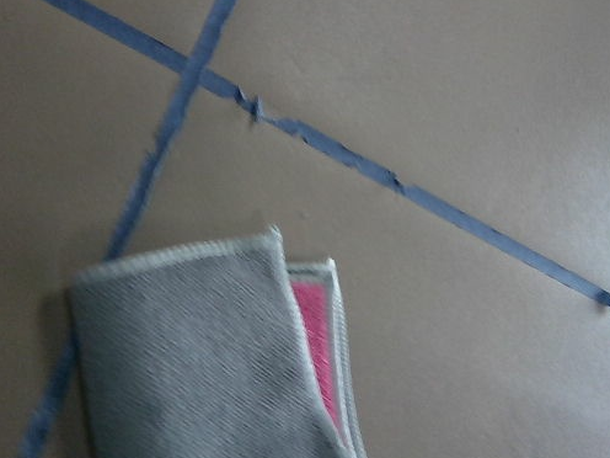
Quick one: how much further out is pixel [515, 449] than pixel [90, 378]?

I'd say 0.098 m.

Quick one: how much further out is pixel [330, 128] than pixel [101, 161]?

I'd say 0.052 m.

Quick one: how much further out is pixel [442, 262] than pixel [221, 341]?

I'd say 0.074 m.

